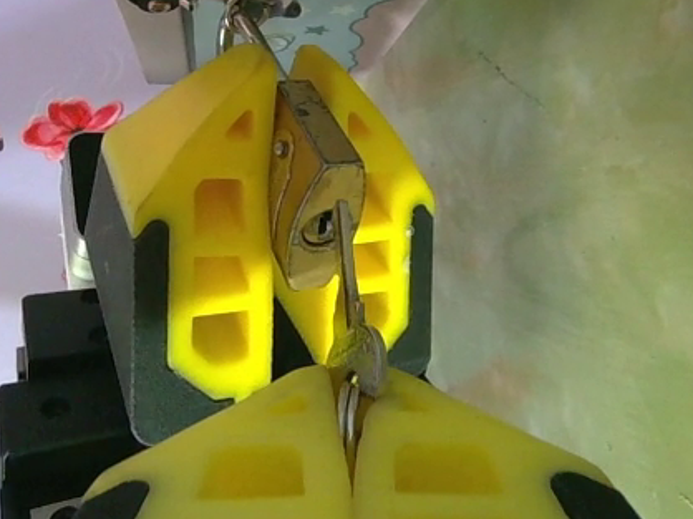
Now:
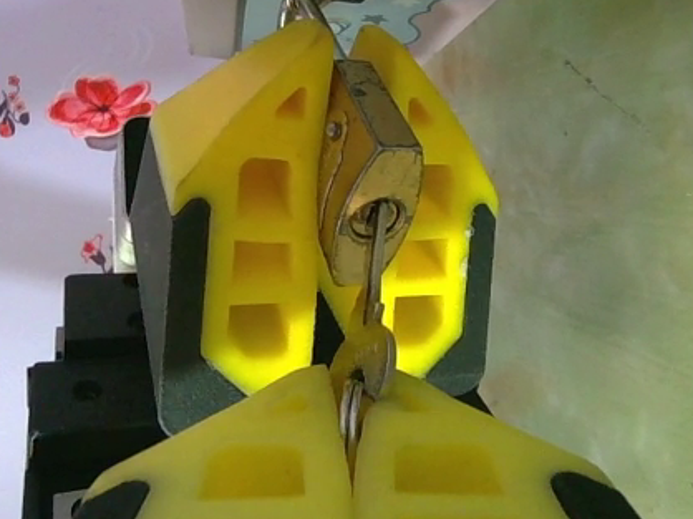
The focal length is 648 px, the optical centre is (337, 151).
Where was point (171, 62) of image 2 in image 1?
[143, 80]
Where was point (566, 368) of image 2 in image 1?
[504, 348]
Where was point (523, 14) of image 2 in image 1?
[442, 9]
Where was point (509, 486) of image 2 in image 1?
on the gripper
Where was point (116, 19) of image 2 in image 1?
[86, 41]
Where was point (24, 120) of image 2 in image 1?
out of view
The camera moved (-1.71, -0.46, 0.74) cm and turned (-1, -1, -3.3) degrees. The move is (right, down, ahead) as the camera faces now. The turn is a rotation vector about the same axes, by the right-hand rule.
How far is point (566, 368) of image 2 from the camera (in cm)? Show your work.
Match in image 1: (504, 348)
Lens distortion: small
Without the rotation = (504, 348) rotated by (1, 1, 3.3) degrees = (504, 346)
Disparity in x = 504 − 566 = -62 px
Pixels from centre = 504 − 337 = 167 px
Depth = (focal length × move right − pixels from centre × move ahead) / disparity = (648 × (-1.71) − 167 × 0.74) / (-62) = (-1108.08 − 123.58) / (-62) = -1231.66 / (-62) = 19.9 cm
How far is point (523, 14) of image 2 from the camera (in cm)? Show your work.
Match in image 1: (442, 9)
Lens distortion: small
Without the rotation = (442, 9) rotated by (1, 1, 3.3) degrees = (462, 3)
Disparity in x = 462 − 523 = -61 px
Pixels from centre = 462 − 337 = 125 px
Depth = (focal length × move right − pixels from centre × move ahead) / disparity = (648 × (-1.71) − 125 × 0.74) / (-61) = (-1108.08 − 92.5) / (-61) = -1200.58 / (-61) = 19.7 cm
